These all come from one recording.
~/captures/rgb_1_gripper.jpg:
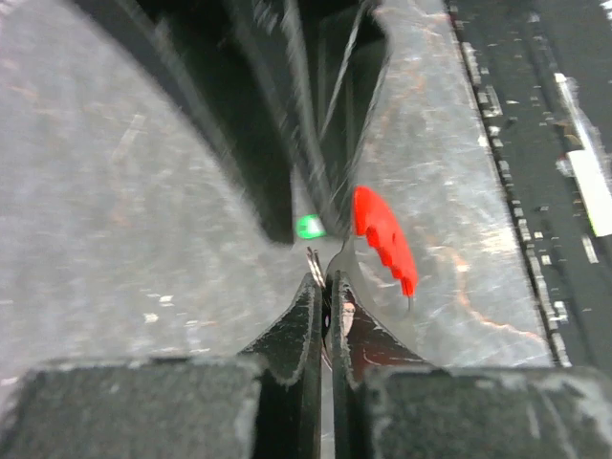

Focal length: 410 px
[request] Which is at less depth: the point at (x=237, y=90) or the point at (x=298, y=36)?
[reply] the point at (x=298, y=36)
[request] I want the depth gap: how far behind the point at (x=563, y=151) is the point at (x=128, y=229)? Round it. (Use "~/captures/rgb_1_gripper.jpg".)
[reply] 17 cm
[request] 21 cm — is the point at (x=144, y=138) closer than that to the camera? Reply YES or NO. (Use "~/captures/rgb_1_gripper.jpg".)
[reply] NO
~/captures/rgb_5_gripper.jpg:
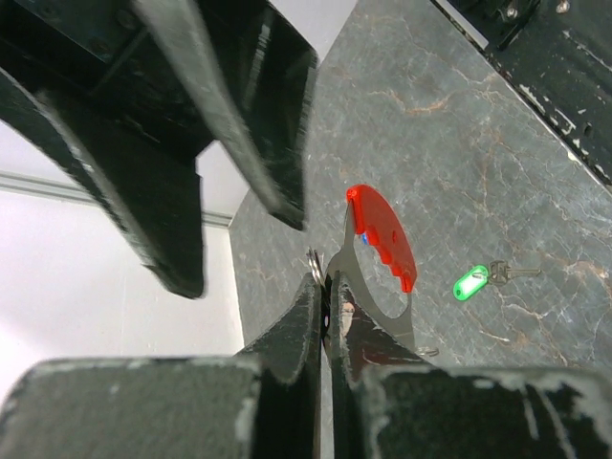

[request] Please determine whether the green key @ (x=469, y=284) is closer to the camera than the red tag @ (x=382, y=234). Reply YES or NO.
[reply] NO
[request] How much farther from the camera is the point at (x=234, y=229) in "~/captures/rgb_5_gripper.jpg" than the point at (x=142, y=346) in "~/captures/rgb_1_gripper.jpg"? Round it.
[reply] 63 cm
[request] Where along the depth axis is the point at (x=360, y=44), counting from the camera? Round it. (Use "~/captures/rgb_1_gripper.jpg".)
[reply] 15 cm
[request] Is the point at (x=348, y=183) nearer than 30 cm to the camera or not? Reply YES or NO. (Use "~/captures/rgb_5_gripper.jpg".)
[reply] NO
